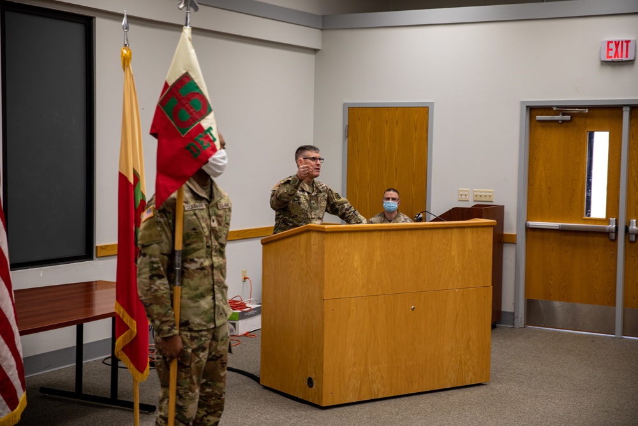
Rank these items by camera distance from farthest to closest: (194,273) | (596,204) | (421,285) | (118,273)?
(596,204) > (421,285) > (118,273) > (194,273)

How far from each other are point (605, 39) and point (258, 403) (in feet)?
14.5

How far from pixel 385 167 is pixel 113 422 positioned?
3.94 meters

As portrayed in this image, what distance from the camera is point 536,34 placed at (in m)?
6.29

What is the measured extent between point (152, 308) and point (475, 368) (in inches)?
103

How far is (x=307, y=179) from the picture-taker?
4.76m

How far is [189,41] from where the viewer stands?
2.78 meters

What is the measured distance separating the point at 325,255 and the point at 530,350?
2509mm

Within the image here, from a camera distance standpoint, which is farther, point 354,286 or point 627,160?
point 627,160

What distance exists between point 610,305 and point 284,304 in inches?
137

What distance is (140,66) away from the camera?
17.8ft

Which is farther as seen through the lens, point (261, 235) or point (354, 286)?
point (261, 235)

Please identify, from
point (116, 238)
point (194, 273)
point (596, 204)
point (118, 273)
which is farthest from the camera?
point (596, 204)

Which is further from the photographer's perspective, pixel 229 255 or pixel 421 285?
pixel 229 255

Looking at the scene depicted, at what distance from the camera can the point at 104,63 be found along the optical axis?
509cm

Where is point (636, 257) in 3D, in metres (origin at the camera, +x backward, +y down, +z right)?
(-6.10, 0.40, 2.87)

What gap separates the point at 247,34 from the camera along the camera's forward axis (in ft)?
20.8

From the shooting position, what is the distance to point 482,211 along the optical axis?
19.7 feet

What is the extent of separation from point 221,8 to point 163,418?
424cm

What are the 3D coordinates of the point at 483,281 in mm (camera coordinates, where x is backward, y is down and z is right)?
(-4543, 464, 1107)

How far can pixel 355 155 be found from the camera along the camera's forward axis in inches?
277

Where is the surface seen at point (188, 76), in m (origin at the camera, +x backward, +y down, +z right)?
(-2.77, -0.56, -0.54)

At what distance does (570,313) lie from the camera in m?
6.37
